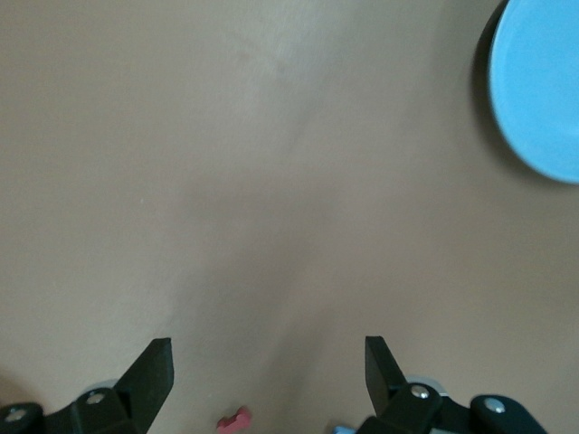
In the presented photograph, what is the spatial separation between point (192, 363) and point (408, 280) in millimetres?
222

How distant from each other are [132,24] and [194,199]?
0.477 ft

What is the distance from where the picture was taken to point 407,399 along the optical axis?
0.102 m

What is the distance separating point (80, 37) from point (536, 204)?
0.423 meters

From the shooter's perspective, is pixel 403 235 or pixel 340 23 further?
pixel 403 235

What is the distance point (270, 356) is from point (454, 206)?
226mm

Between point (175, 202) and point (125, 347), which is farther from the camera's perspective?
point (125, 347)

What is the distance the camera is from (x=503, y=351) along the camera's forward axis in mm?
361

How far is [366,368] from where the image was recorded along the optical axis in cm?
14.5

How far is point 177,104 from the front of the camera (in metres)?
0.288

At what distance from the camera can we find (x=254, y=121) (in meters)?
0.296

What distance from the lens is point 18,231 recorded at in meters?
0.297

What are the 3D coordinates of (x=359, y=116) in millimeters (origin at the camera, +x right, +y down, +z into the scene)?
(59, -89, 302)

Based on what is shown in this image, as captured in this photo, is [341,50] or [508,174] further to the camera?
[508,174]

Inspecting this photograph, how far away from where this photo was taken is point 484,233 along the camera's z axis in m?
0.333

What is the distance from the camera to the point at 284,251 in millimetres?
320

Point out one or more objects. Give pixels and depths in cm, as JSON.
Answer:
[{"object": "light blue plate", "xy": [543, 90], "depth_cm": 30.5}]

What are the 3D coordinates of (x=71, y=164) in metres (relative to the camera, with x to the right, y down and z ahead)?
(-0.184, -0.045, 0.290)
